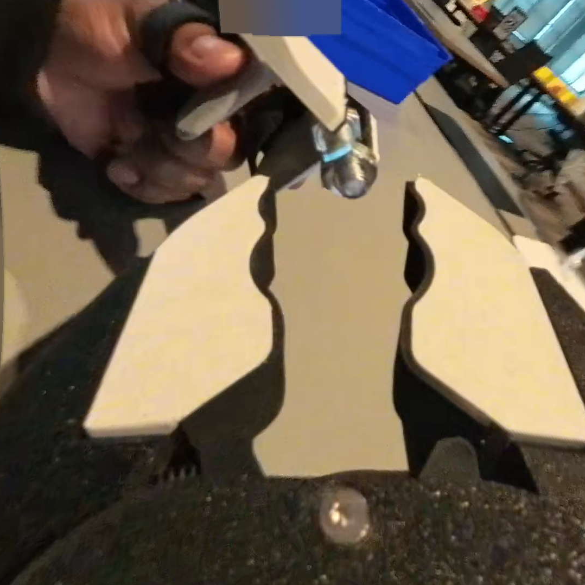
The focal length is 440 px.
Query: Check if point x=261, y=517 is closer to camera than point x=563, y=120. True or false?
Result: true
Query: Measure how much further back point x=337, y=393 is relative to point x=173, y=185.
Result: 1.5 inches
Query: depth check: point x=46, y=222 vs point x=459, y=383, which is farther
Result: point x=46, y=222
Query: Point x=133, y=386 — depth?
Result: 2.9 inches
Query: Please determine how far apart point x=46, y=222 and point x=337, y=393 are.
Result: 6.7 inches
